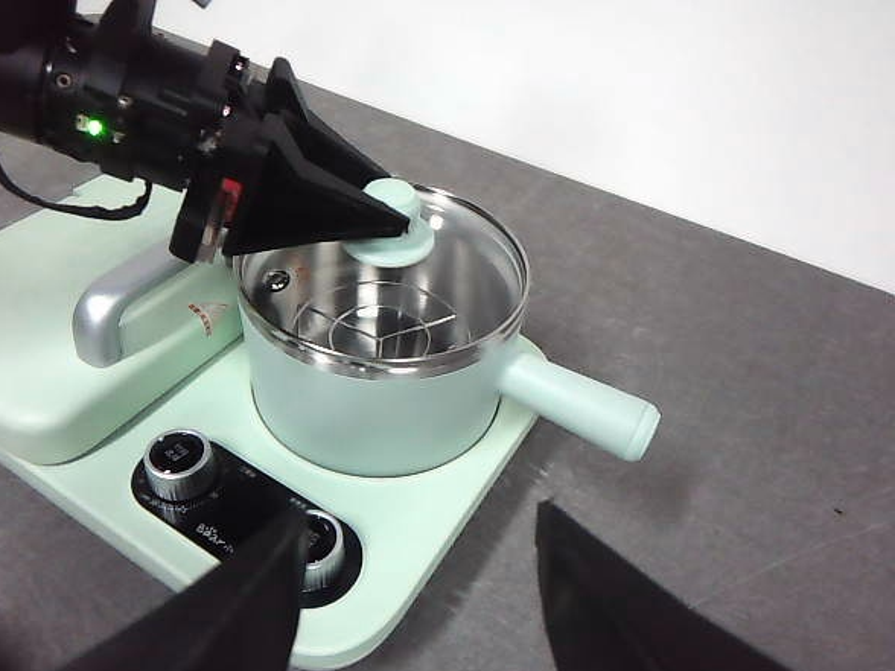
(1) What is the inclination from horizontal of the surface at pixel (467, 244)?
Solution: 35°.
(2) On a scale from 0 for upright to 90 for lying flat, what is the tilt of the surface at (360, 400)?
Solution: 0°.
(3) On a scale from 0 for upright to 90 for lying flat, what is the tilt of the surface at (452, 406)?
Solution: 1°.
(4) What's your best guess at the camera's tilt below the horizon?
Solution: 42°.
